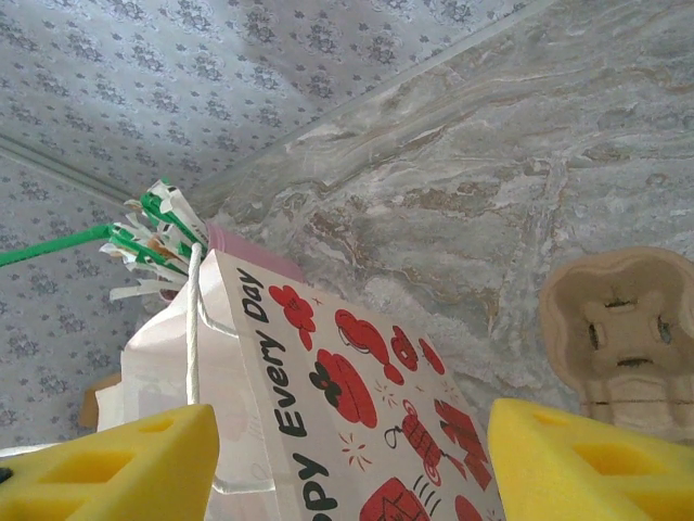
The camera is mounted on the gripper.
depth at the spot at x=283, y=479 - 17.4 cm
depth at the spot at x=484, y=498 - 29.6 cm
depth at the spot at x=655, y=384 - 27.1 cm
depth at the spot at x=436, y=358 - 42.2 cm
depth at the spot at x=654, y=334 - 31.1 cm
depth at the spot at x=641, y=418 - 26.9 cm
